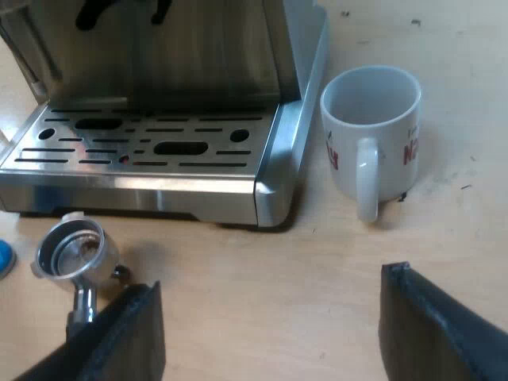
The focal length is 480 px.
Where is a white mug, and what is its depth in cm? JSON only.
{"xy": [371, 135], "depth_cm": 38.3}
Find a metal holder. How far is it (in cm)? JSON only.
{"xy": [73, 252], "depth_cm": 41.8}
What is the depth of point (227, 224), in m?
0.47
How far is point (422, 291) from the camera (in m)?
0.10
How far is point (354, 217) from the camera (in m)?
0.44
